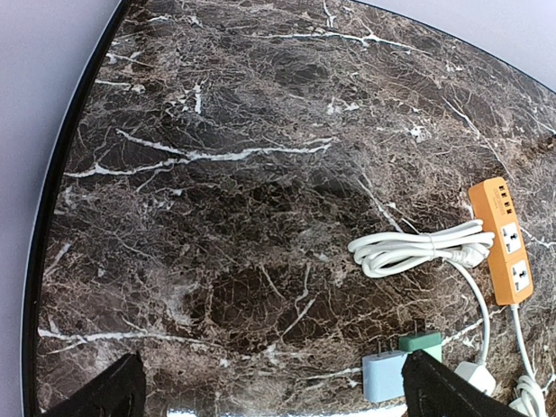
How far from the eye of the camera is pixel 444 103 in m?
0.38

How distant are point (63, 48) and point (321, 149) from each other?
33.7 centimetres

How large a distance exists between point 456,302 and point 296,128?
267mm

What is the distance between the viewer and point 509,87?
0.44 meters

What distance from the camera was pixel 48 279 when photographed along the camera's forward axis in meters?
0.23

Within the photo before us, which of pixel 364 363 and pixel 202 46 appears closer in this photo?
pixel 364 363

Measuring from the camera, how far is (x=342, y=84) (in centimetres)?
35.3

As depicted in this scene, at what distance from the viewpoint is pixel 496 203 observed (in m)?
0.31

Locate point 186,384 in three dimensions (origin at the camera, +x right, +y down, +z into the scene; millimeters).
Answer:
(-80, 155, 235)

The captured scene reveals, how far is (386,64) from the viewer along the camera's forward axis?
0.38 metres

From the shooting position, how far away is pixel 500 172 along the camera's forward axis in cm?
37.1

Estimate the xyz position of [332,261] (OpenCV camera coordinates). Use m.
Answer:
(0.053, 0.051, 0.290)

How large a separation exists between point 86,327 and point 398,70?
0.48 meters

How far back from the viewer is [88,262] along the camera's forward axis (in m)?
0.25

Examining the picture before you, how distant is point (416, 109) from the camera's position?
366mm

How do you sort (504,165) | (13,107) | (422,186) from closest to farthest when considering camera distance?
(13,107) < (422,186) < (504,165)

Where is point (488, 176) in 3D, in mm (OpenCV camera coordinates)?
(295, -44, 363)

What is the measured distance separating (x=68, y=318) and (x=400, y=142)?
40.3 cm

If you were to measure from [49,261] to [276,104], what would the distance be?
0.29 m

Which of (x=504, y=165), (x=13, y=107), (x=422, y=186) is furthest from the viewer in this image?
(x=504, y=165)

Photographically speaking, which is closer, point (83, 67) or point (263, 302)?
point (263, 302)

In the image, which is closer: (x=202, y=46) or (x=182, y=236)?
(x=182, y=236)

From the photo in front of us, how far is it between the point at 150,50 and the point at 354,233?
318mm
